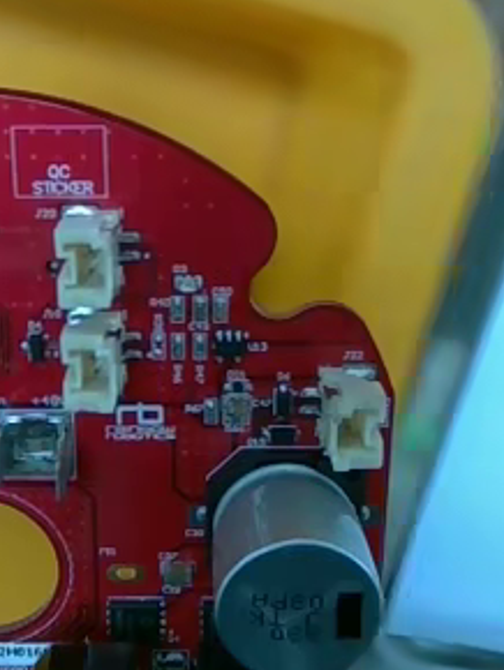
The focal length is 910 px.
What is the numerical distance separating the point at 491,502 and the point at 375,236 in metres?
0.127

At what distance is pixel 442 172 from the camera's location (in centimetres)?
16.1

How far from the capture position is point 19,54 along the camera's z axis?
199 mm

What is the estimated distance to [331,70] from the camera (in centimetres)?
19.1

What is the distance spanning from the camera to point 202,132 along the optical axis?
0.211 meters

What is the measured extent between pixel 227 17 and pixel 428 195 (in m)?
0.050

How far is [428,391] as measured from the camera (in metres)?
0.248

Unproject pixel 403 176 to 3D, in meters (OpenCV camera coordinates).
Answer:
(0.026, -0.028, 0.160)

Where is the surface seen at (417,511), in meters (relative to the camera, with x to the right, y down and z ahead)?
(0.045, 0.048, 0.260)

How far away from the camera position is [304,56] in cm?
19.5

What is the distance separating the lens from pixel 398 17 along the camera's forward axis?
15.2 centimetres

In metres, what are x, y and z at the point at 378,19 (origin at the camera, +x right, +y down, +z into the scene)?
(0.021, -0.053, 0.151)

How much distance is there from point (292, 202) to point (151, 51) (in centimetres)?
4.7

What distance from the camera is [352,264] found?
0.541 ft

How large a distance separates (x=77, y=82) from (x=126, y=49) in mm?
13

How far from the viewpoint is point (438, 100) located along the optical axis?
6.18 inches
